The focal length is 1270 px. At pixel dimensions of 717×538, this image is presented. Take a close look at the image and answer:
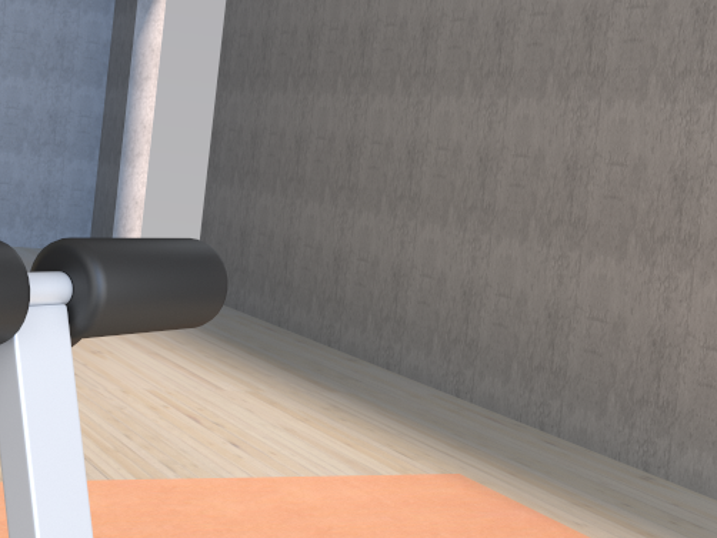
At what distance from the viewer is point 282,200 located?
6085 millimetres

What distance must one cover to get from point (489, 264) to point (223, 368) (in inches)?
41.7

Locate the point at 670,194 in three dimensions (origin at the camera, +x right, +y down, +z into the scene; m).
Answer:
(0.93, -0.22, 3.86)

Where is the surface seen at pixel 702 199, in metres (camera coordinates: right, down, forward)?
(1.00, -0.21, 3.75)

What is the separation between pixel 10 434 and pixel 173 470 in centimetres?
232

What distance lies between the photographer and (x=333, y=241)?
5.63 meters

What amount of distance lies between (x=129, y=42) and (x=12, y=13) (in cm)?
79

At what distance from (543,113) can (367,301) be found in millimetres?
1306

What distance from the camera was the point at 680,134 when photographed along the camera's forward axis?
3.83 meters

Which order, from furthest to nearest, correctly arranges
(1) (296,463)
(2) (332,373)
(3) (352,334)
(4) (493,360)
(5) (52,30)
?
(5) (52,30)
(3) (352,334)
(2) (332,373)
(4) (493,360)
(1) (296,463)

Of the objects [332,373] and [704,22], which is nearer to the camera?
[704,22]

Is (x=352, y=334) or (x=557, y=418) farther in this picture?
(x=352, y=334)

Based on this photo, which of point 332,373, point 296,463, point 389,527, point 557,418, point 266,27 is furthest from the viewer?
point 266,27

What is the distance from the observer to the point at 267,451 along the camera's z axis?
3.54m

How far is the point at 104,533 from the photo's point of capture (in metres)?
2.64

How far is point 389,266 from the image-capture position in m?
5.21

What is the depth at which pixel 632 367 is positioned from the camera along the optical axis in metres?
3.96

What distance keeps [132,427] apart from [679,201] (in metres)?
1.74

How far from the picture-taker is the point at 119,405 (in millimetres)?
3879

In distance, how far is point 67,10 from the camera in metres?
8.28

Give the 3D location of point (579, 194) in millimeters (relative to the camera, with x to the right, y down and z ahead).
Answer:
(725, -246, 4216)

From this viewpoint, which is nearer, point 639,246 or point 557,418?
point 639,246

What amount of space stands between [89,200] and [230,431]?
5105 millimetres
